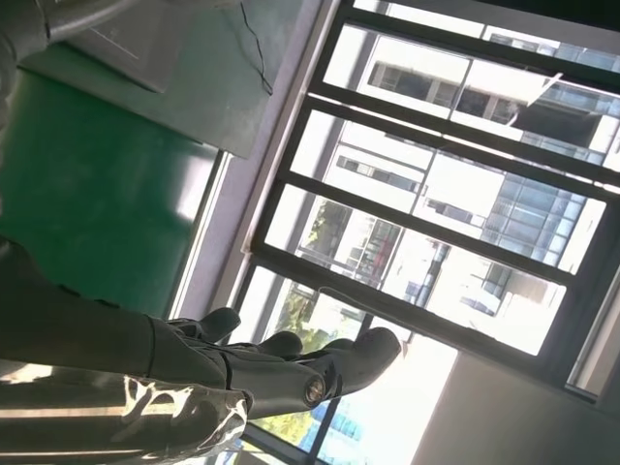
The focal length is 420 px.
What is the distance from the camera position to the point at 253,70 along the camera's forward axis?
0.68m

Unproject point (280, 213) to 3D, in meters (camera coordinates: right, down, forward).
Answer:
(-0.186, -0.116, 2.572)

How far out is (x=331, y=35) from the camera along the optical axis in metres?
2.54

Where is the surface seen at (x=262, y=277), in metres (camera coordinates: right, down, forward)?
(-0.303, 0.282, 2.592)

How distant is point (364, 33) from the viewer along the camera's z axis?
2.55m

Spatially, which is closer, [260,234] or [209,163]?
[209,163]

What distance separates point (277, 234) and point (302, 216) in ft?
0.63

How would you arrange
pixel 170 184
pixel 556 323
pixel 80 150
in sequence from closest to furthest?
pixel 80 150 → pixel 170 184 → pixel 556 323

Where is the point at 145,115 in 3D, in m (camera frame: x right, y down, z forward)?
(-0.189, -0.134, 0.471)

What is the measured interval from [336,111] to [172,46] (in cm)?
219.8

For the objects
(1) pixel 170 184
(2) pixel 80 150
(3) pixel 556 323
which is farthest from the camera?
(3) pixel 556 323

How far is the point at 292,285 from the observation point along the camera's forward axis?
8.340 ft

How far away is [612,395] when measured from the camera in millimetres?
1919

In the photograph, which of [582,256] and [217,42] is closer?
[217,42]

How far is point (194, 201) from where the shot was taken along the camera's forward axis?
28.04 inches

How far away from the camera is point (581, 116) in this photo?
221.7 cm

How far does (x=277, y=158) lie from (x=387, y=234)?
2.581 feet

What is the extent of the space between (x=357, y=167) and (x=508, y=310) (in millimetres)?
1120

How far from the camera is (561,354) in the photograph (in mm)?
2075

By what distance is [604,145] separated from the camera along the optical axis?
217.6 centimetres

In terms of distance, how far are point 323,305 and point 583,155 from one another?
158.3 centimetres

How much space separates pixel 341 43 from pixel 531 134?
3.957ft
